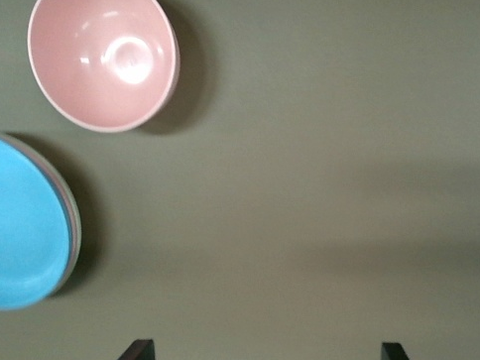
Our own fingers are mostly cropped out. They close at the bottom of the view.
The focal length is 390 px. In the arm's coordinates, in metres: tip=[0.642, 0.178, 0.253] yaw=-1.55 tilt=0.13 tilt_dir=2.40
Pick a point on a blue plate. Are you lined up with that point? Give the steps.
Blue plate: at (17, 221)
Spot straight below the gripper: (305, 218)
Offset right in the image ≈ -0.321 m
Offset up in the image ≈ -0.002 m
Image right, in the arm's axes = (cos(yaw), sin(yaw)) = (cos(-1.55), sin(-1.55)) = (0.021, -1.000)
Image up, in the arm's axes = (-sin(yaw), cos(yaw)) = (1.000, 0.021)
Move = offset right × image right + offset up × image up = -0.321 × (0.021, -1.000) + (-0.002) × (1.000, 0.021) = (-0.009, 0.321) m
Goal = tip + move = (0.642, 0.178) + (-0.009, 0.321) = (0.633, 0.499) m
Length of the move = √((-0.009)² + 0.321²) = 0.321 m
Lined up (within 0.02 m)? 0.321 ≥ 0.02, so no
